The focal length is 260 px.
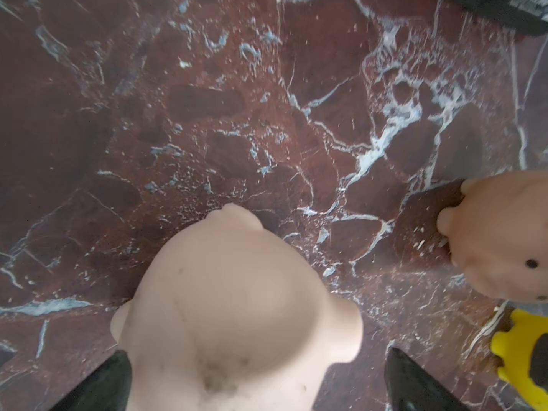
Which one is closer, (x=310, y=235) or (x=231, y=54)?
(x=231, y=54)

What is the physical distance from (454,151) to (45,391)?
1.310 ft

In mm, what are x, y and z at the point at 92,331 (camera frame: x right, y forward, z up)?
(-115, 153, -75)

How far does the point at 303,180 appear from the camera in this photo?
21.4 centimetres

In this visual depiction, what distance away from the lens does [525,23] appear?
300 mm

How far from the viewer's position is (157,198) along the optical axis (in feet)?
0.543

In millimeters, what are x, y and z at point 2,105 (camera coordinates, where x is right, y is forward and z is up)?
(-145, 129, 50)

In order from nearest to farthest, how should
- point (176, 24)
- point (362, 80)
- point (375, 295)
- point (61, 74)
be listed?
point (61, 74)
point (176, 24)
point (362, 80)
point (375, 295)

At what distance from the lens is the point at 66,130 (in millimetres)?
142

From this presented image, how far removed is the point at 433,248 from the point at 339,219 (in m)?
0.134

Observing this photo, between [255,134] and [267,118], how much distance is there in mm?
16

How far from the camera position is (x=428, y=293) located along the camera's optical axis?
0.295m

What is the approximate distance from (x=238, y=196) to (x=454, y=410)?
0.153 meters

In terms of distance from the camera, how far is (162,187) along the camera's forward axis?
166 mm

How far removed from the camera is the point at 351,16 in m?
0.224

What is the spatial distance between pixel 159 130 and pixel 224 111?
4.6 cm

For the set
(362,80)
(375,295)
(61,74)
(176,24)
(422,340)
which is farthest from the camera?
(422,340)

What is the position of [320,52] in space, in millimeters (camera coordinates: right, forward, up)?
(36, 213, 114)

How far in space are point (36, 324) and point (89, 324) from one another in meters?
0.027

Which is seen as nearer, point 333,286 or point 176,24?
point 176,24

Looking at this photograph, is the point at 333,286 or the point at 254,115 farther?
the point at 333,286

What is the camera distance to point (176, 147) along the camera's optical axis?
0.554 ft

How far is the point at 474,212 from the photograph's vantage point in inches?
10.03
